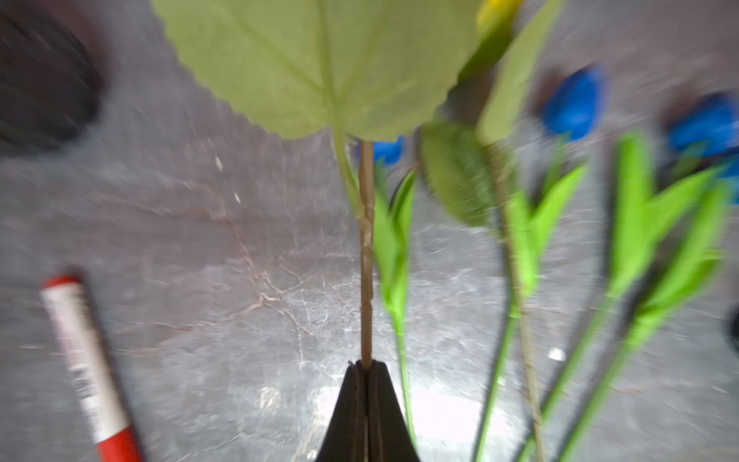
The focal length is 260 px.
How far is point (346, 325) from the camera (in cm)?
19.2
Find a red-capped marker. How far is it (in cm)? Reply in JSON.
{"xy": [62, 294], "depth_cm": 17.5}
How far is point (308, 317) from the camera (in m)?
0.192
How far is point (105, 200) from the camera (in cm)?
19.4
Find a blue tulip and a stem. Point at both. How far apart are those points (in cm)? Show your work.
Blue tulip: pixel (570, 114), depth ≈ 17.9 cm
Stem: pixel (570, 366), depth ≈ 19.3 cm
Difference across the image ≈ 17.1 cm
Depth difference = 19.3 - 17.9 = 1.4 cm
Total distance = sqrt(difference across the image^2 + depth difference^2) = sqrt(17.1^2 + 1.4^2) = 17.2 cm
